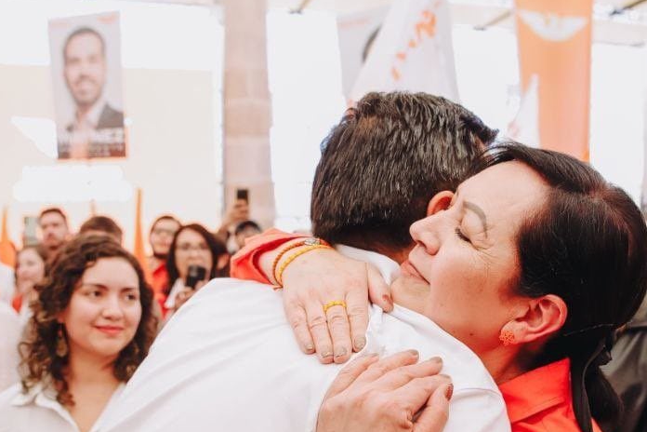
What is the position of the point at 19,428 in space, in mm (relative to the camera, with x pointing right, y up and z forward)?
(-883, -617, 2374)

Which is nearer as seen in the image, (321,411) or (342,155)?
(321,411)

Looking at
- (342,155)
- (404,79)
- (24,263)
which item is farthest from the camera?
(24,263)

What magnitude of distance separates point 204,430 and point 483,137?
2.25 ft

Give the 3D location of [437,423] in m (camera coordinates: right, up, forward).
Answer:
(0.13, -0.24, 0.93)

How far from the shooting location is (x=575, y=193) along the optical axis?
3.65ft

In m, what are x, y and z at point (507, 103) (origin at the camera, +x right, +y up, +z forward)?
(3.49, 2.11, 15.82)

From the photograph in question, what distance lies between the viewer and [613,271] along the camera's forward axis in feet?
3.70

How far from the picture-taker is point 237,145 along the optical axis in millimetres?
9615

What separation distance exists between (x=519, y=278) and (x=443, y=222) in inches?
5.1

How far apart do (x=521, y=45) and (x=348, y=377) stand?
6.68 metres

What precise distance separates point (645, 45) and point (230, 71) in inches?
453

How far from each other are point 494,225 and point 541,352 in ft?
0.77

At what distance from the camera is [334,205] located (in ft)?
4.25

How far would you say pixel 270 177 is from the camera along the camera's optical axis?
32.0 ft

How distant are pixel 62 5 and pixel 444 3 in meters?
12.4

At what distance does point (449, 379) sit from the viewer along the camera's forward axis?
0.99m

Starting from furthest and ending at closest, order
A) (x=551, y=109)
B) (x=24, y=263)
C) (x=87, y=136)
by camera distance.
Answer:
(x=87, y=136) → (x=551, y=109) → (x=24, y=263)

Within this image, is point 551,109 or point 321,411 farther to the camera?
point 551,109

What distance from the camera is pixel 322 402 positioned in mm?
982

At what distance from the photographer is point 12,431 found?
7.76 feet

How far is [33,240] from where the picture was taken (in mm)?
7558

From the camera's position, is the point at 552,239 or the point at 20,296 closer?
the point at 552,239
